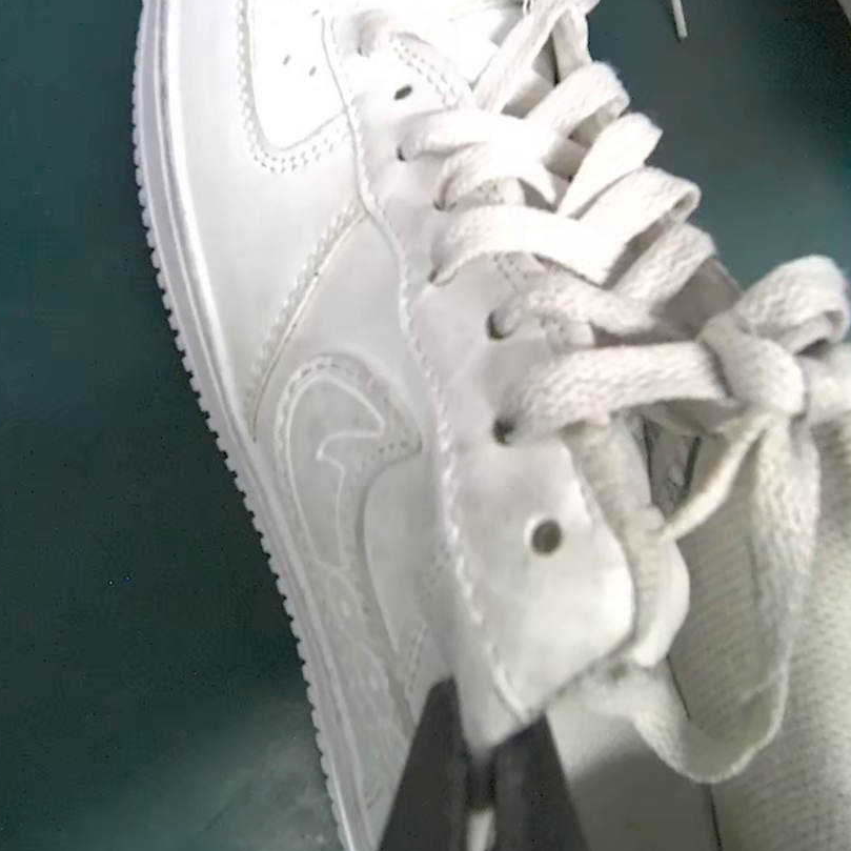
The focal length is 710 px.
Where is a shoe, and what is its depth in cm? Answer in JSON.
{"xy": [464, 322], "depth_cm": 11.5}
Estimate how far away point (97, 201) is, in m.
0.177
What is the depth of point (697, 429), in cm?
10.7
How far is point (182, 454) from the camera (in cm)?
17.3
